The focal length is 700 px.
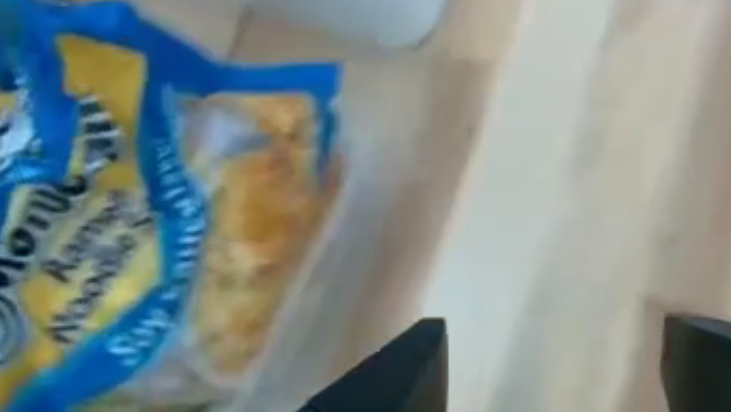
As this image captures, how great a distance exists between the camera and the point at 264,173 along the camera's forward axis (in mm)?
234

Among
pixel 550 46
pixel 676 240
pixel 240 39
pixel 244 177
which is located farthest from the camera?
pixel 240 39

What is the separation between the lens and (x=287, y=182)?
23.7 centimetres

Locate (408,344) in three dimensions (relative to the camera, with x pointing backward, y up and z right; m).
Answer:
(-0.097, -0.019, 0.006)

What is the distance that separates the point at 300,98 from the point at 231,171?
0.126ft

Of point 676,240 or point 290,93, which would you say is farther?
point 676,240

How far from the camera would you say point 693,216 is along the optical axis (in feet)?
0.96

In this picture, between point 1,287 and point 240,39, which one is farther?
point 240,39

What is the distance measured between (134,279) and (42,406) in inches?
1.64

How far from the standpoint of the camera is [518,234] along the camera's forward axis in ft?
1.01

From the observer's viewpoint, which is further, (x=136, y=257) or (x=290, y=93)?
(x=290, y=93)

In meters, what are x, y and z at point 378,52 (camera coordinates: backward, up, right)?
(-0.347, 0.074, 0.008)

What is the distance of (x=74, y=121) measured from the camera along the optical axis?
8.62 inches

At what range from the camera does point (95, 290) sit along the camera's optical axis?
8.43 inches

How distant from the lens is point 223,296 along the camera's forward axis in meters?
0.23

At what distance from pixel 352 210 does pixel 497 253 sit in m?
0.07

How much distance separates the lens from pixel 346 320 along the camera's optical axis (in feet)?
1.03

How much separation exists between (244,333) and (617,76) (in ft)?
0.67

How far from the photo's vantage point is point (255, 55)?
1.175 ft

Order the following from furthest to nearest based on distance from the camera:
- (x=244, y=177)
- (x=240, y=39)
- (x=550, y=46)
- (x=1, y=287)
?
1. (x=240, y=39)
2. (x=550, y=46)
3. (x=244, y=177)
4. (x=1, y=287)

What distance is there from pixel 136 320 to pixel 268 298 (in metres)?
0.04

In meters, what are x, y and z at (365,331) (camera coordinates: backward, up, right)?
(-0.312, -0.055, 0.001)

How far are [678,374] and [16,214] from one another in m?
0.18
